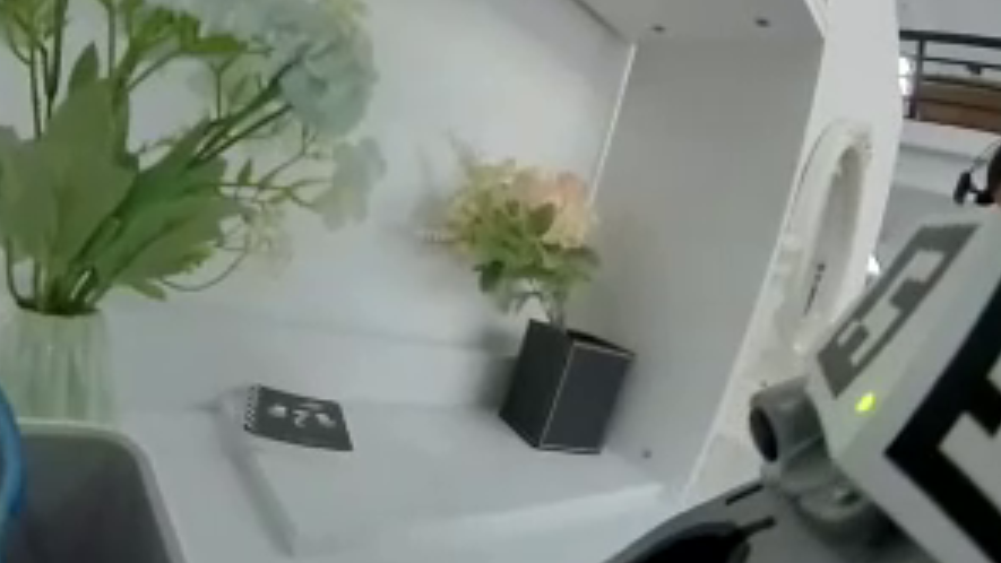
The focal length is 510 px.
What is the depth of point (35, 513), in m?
0.148
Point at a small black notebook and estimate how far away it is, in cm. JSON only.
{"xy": [286, 418], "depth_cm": 38.2}
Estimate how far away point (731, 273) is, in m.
0.481
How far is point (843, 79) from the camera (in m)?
1.039
